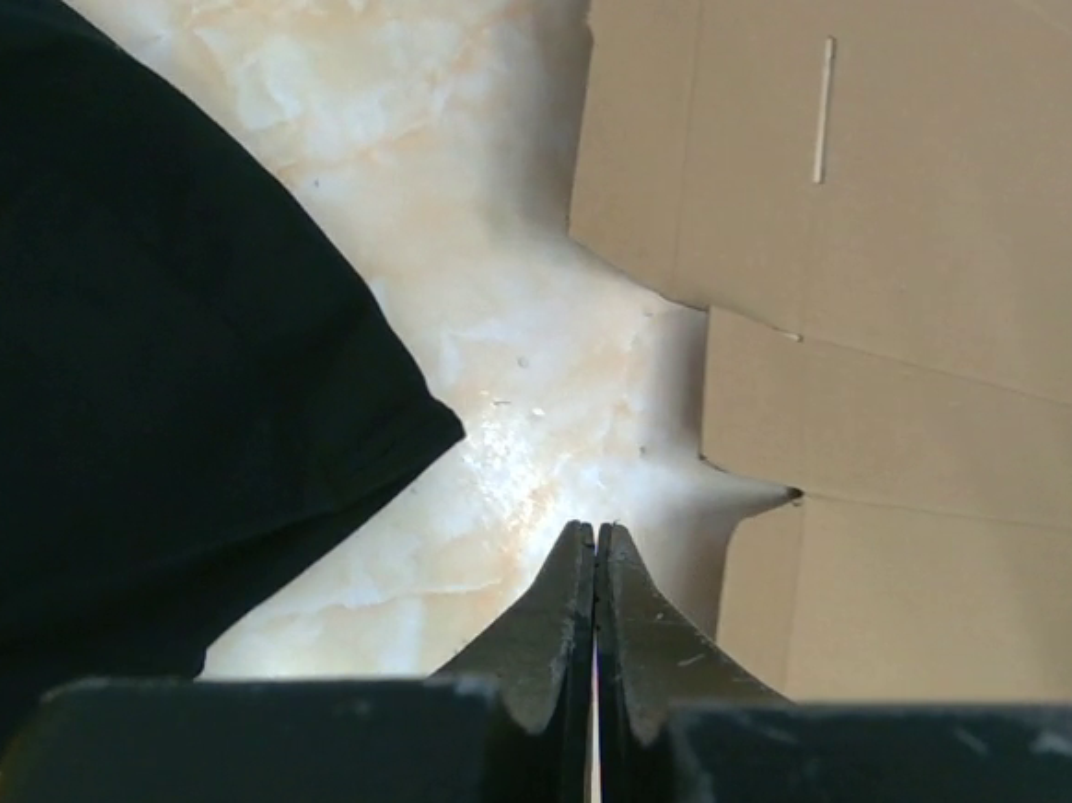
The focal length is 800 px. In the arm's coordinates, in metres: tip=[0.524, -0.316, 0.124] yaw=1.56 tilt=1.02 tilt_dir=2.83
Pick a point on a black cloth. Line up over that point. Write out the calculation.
Black cloth: pixel (120, 406)
Going straight down, the gripper lands at: (454, 530)
Error right in the picture ≈ -0.085 m
Error up in the picture ≈ 0.030 m
Picture right, in the arm's axes = (cos(yaw), sin(yaw)) = (cos(1.56), sin(1.56)) = (0.011, 1.000)
Picture up, in the arm's axes = (-sin(yaw), cos(yaw)) = (-1.000, 0.011)
Move = error right × picture right + error up × picture up = -0.085 × (0.011, 1.000) + 0.030 × (-1.000, 0.011) = (-0.031, -0.085) m
Target = tip + move = (0.524, -0.316) + (-0.031, -0.085) = (0.493, -0.401) m
Distance to move = √((-0.031)² + (-0.085)²) = 0.090 m
Lined up before the move (within 0.02 m)? 0.090 ≥ 0.02, so no
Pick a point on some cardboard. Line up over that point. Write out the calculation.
Cardboard: pixel (1025, 280)
Going straight down, the gripper lands at: (454, 530)
Error right in the picture ≈ 0.269 m
Error up in the picture ≈ 0.112 m
Picture right, in the arm's axes = (cos(yaw), sin(yaw)) = (cos(1.56), sin(1.56)) = (0.011, 1.000)
Picture up, in the arm's axes = (-sin(yaw), cos(yaw)) = (-1.000, 0.011)
Move = error right × picture right + error up × picture up = 0.269 × (0.011, 1.000) + 0.112 × (-1.000, 0.011) = (-0.109, 0.270) m
Target = tip + move = (0.524, -0.316) + (-0.109, 0.270) = (0.415, -0.046) m
Distance to move = √((-0.109)² + 0.270²) = 0.291 m
Lined up before the move (within 0.02 m)? 0.291 ≥ 0.02, so no
